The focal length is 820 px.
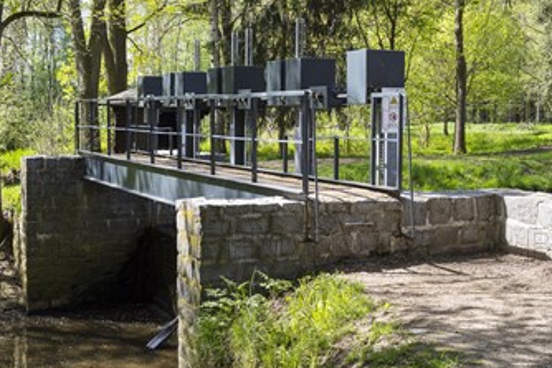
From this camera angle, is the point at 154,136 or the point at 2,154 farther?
the point at 2,154

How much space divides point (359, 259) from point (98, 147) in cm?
1017

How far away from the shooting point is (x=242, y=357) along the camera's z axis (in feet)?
21.9

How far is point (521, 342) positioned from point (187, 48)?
162ft

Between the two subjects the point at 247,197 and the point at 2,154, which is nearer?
the point at 247,197

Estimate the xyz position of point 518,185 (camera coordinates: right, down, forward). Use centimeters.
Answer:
(603, 5, 1999)

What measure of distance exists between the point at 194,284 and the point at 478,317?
283 cm

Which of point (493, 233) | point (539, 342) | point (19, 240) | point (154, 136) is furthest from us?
point (19, 240)

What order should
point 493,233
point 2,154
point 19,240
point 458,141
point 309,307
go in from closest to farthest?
point 309,307 → point 493,233 → point 19,240 → point 2,154 → point 458,141

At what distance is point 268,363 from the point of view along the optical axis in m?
6.19

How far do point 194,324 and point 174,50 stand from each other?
47.7 metres

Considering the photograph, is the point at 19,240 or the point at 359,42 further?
the point at 359,42

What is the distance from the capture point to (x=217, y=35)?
22393mm

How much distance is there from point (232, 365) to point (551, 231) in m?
3.76

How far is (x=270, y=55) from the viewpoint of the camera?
75.9 feet

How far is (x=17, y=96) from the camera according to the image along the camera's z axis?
23735 millimetres

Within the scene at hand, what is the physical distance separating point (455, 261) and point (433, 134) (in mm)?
28761

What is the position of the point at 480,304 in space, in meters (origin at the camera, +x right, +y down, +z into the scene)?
(1.68, 1.00, 6.67)

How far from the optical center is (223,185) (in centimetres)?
1003

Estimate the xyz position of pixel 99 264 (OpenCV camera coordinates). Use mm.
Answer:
(-3373, 1556, 16300)

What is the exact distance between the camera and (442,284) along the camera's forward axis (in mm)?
7487

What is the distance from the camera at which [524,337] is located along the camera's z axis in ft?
18.9

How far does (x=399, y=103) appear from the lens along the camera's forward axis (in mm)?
8454
